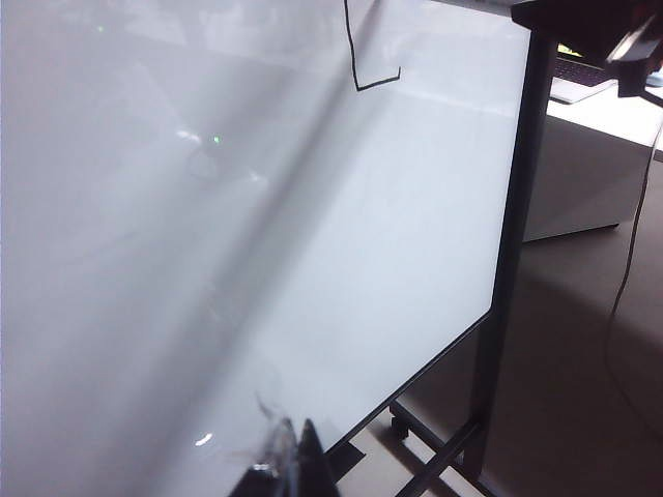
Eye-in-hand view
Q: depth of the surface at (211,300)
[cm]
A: 36 cm.
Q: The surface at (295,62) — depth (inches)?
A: 13 in.
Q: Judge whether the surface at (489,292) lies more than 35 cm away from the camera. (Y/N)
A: Y.
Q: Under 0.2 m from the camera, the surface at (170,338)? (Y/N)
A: N.
